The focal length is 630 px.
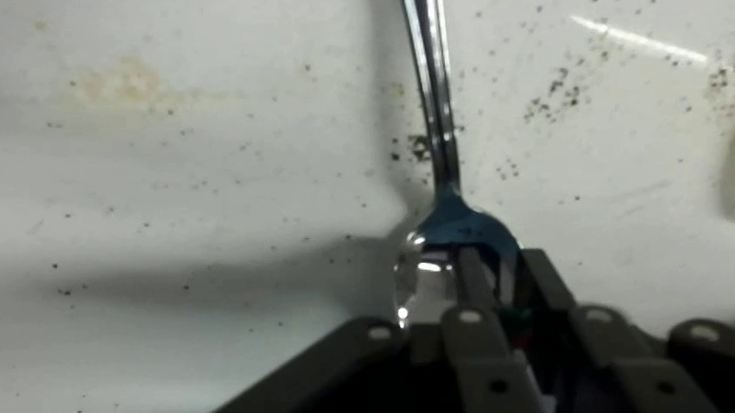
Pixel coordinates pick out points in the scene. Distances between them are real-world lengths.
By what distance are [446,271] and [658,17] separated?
0.09 m

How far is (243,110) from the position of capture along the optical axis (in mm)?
164

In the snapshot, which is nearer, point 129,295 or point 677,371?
point 677,371

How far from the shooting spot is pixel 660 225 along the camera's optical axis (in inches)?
7.77

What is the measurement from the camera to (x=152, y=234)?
0.18m

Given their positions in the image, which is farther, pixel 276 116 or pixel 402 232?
pixel 402 232

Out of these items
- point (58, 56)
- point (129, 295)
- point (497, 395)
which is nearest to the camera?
point (497, 395)

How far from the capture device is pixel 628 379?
3.82 inches

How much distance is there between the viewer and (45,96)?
15.7cm

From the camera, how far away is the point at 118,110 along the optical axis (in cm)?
16.0

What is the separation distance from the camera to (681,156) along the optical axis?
18.6 centimetres

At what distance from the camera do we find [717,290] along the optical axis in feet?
0.70

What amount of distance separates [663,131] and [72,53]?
6.21 inches

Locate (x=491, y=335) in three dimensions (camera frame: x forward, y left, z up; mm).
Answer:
(120, -24, -25)

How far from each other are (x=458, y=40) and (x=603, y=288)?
99 mm

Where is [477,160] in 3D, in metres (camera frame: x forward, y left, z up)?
(0.179, -0.031, 0.013)

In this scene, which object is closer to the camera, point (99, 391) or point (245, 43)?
point (245, 43)

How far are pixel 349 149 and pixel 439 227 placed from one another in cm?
3.4

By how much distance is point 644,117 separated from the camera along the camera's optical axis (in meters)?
0.18

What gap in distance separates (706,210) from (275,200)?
5.23 inches

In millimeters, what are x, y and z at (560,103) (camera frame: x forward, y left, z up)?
(173, -53, 28)

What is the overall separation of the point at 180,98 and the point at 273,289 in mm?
63

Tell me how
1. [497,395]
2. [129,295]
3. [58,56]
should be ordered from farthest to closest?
[129,295] → [58,56] → [497,395]
